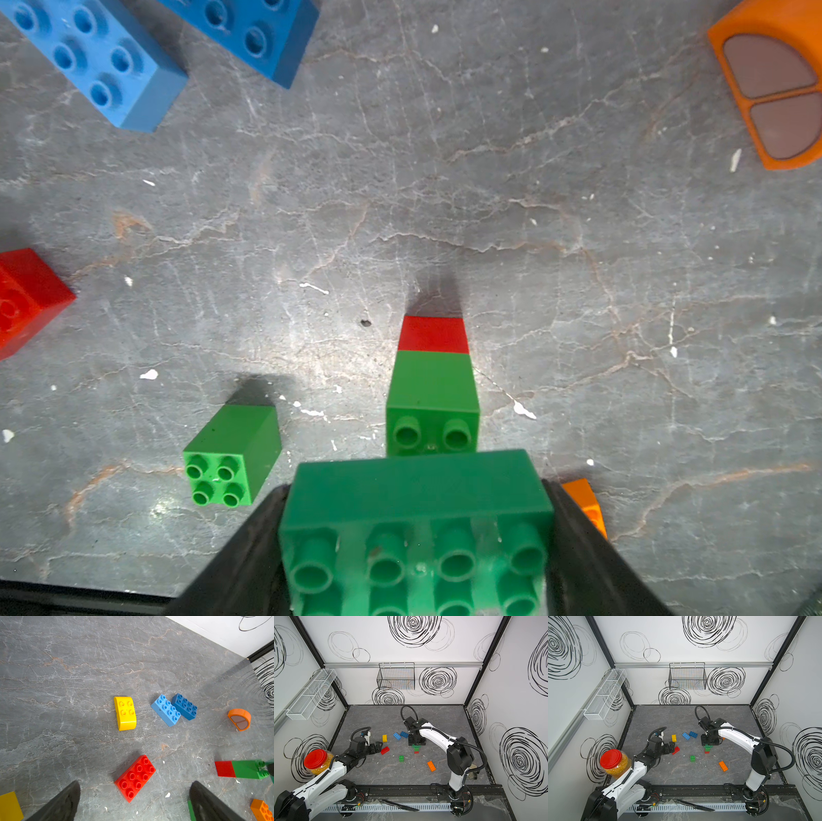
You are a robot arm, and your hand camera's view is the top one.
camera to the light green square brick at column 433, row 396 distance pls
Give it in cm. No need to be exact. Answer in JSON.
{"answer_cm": 12}
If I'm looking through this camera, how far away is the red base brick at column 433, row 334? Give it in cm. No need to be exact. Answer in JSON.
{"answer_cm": 17}
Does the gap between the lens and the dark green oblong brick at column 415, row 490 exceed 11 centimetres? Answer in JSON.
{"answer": false}
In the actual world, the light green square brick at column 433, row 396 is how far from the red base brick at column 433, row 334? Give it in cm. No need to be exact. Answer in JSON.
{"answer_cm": 4}
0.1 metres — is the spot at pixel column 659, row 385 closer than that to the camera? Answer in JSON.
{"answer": false}
